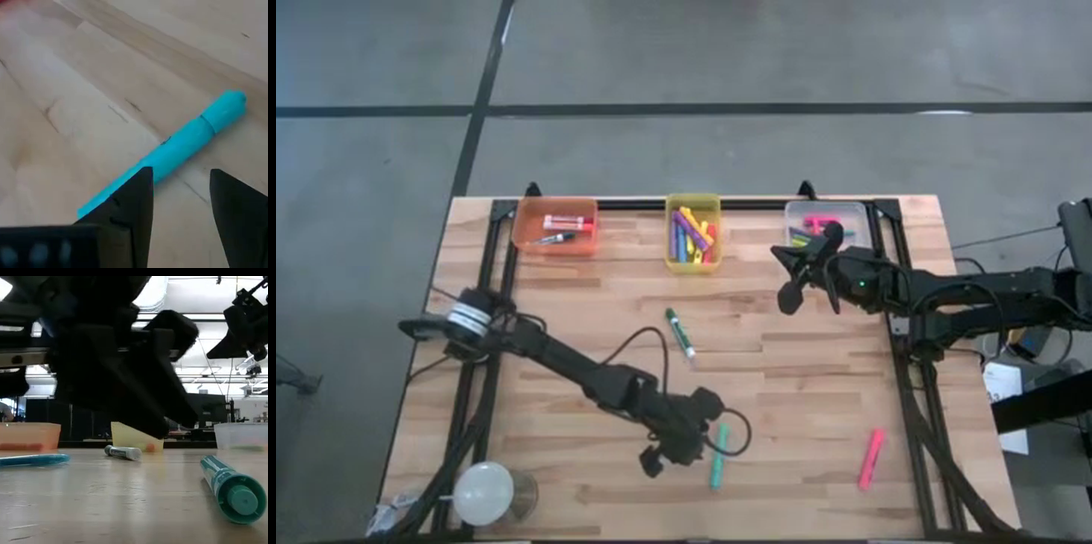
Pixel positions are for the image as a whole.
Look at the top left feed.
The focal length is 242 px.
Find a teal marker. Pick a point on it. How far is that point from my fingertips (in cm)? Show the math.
Where the fingertips would meet: at (184, 178), depth ≈ 11.0 cm
Teal marker: at (178, 141), depth ≈ 14.2 cm
Ahead = object depth − fingertip depth = 14.2 − 11.0 = 3.2 cm
Right of the fingertips ≈ -0.1 cm
Down from the fingertips ≈ -1.6 cm
Total distance = √(ahead² + right² + down²) = √(3.2² + (-0.1)² + (-1.6)²) = 3.6 cm
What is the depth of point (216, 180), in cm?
9.5
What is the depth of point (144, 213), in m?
0.078
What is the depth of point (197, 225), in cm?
13.7
